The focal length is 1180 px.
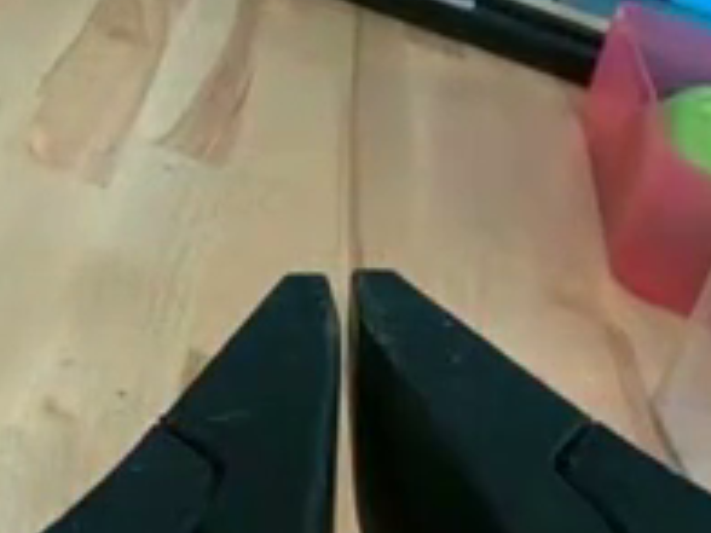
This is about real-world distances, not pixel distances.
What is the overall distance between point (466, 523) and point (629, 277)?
48.1 cm

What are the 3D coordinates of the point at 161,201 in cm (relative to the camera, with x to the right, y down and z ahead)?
(-7.5, -2.5, 44.7)

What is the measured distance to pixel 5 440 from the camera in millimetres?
313

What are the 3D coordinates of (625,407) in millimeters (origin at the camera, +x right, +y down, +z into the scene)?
(98, 51, 454)

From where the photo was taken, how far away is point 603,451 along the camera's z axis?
7.4 centimetres

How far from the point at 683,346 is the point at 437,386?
40.9cm

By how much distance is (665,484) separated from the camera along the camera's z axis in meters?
0.071

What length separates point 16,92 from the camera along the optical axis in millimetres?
474

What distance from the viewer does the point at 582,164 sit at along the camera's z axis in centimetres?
65.2

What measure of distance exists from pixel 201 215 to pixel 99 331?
0.311ft

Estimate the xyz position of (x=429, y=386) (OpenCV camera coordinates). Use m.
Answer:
(0.005, 0.008, 0.083)

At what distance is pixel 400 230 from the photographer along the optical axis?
503 mm

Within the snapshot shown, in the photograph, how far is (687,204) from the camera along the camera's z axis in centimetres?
51.2

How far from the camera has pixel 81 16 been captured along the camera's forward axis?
56.6cm

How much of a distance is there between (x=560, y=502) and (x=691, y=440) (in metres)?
0.402

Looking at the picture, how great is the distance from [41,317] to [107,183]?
0.093 m

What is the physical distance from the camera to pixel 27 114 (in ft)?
1.522
